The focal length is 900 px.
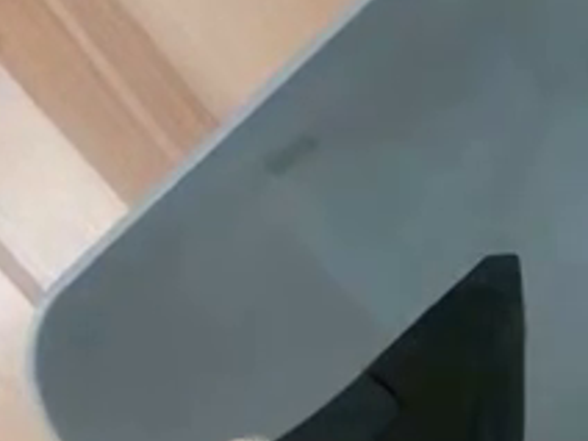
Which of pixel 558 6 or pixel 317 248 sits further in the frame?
pixel 317 248

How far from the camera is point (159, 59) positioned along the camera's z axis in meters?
0.218

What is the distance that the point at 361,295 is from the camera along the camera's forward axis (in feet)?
0.712

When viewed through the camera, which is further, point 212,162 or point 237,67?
point 237,67

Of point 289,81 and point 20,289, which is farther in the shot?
point 20,289

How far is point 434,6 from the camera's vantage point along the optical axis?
0.605ft

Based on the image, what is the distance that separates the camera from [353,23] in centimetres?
11.3

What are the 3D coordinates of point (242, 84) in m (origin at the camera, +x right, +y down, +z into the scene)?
(-0.011, -0.031, 0.213)

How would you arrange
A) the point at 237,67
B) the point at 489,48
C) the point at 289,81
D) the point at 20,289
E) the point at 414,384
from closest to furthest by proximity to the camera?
the point at 414,384
the point at 289,81
the point at 489,48
the point at 237,67
the point at 20,289

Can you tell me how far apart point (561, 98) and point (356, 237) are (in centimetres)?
5.9

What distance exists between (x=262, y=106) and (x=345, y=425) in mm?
62

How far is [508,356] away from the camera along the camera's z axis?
0.265 feet

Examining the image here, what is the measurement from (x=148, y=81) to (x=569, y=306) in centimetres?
11.0

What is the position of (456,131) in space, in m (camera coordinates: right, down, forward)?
(0.035, -0.019, 0.193)

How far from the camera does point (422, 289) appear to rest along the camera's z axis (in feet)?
0.692

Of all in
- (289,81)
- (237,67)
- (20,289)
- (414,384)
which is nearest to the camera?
(414,384)

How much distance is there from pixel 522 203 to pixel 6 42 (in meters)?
0.128

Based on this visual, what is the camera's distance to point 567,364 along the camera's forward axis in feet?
0.670

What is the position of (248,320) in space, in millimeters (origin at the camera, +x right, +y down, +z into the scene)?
(-8, 20, 190)

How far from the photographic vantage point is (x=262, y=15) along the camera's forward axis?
0.669 ft

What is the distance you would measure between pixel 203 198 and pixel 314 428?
0.082 meters

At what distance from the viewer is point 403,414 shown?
68 mm

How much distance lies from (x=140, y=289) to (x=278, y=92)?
0.051 m
